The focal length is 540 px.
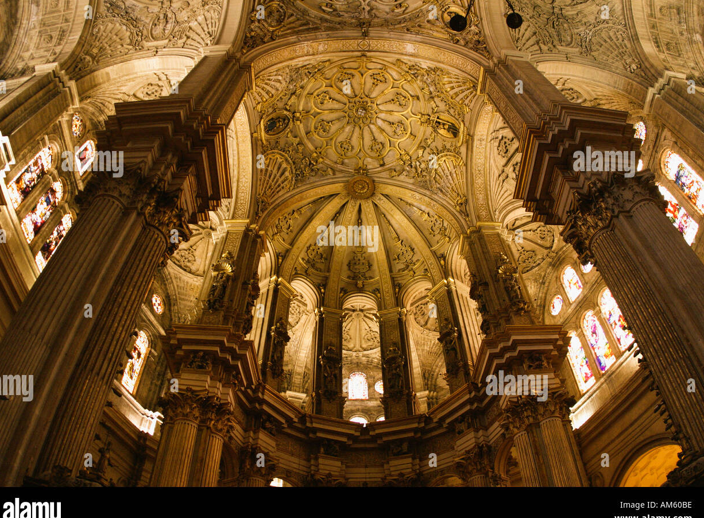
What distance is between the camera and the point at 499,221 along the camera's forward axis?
1870cm

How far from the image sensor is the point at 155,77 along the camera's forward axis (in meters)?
15.5

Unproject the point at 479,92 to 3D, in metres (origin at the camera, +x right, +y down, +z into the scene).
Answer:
(3.46, -4.52, 14.75)

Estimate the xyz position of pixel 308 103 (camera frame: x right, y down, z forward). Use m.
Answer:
(-1.60, -5.70, 19.83)

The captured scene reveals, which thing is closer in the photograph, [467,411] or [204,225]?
[467,411]

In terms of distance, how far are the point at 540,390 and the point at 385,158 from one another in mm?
11543

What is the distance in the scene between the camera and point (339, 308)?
20731 mm

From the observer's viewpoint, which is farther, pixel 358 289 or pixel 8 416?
pixel 358 289

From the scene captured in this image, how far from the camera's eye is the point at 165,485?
1091 cm

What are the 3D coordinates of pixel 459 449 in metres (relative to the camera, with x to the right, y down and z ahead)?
(3.04, 5.41, 15.31)

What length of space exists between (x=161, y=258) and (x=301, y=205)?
12.6 metres

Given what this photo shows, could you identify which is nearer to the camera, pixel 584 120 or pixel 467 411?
pixel 584 120

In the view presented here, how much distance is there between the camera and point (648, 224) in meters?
8.55

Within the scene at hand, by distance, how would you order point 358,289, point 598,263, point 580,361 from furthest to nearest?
1. point 358,289
2. point 580,361
3. point 598,263

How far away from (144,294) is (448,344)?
38.6 feet

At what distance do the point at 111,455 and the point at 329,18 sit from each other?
14389mm

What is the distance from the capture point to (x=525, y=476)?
1219 centimetres

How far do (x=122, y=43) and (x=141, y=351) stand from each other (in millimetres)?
9343

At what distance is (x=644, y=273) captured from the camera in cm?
813

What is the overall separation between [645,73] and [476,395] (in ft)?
31.4

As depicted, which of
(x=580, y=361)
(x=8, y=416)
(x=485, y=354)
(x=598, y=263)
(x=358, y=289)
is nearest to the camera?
(x=8, y=416)

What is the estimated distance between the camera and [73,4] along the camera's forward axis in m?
13.9

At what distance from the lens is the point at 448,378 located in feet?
56.4
